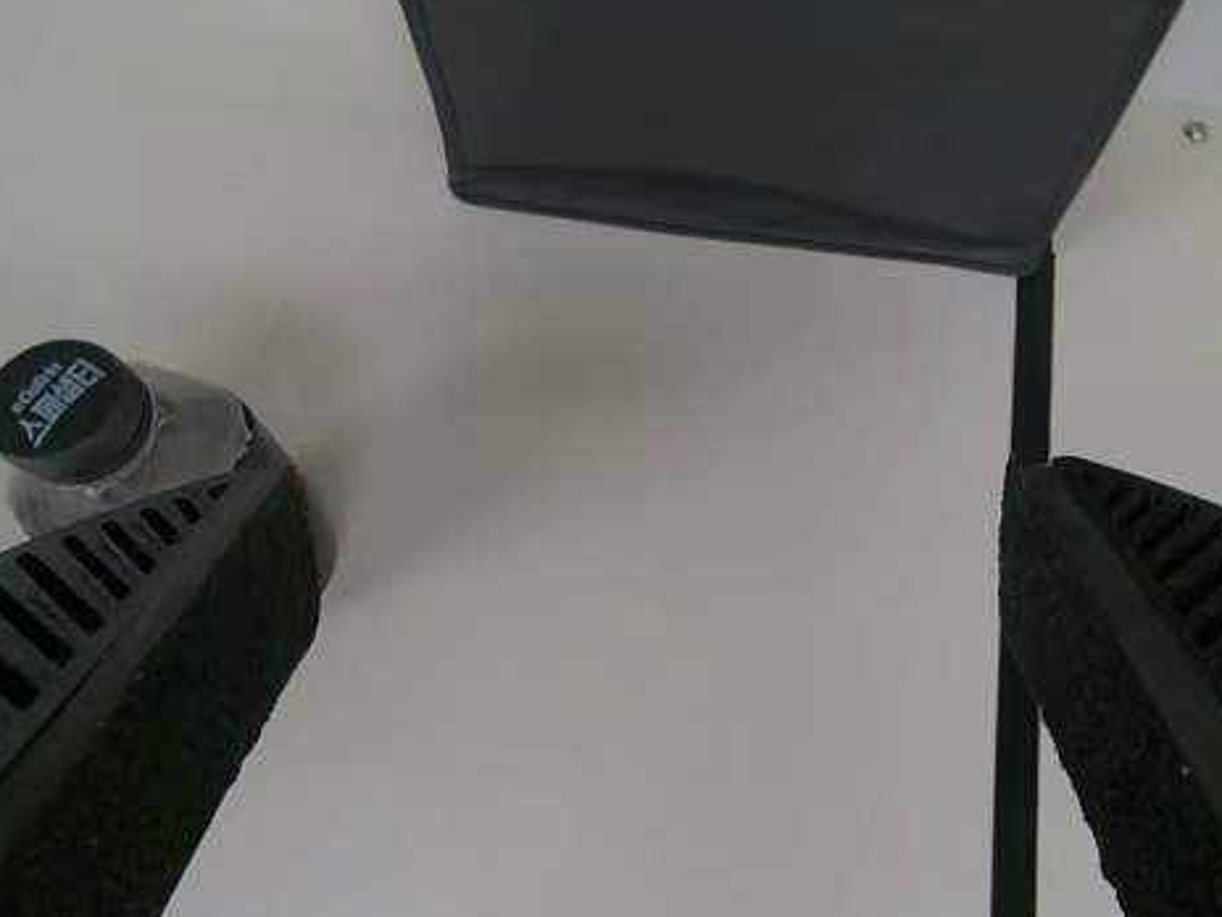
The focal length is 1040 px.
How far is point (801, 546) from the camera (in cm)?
45.1
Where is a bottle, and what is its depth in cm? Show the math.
Position in the image: (101, 433)
Opposite edges: (0, 453), (202, 384)
Span in pixels = √((202 − 0)² + (453 − 384)²) = 213 px
True span ≈ 6.4 cm
Depth = focal length × true span / span in pixels = 1040 × 6.4 / 213 = 31.2 cm
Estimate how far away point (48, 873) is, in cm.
6.7
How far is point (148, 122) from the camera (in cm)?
52.5
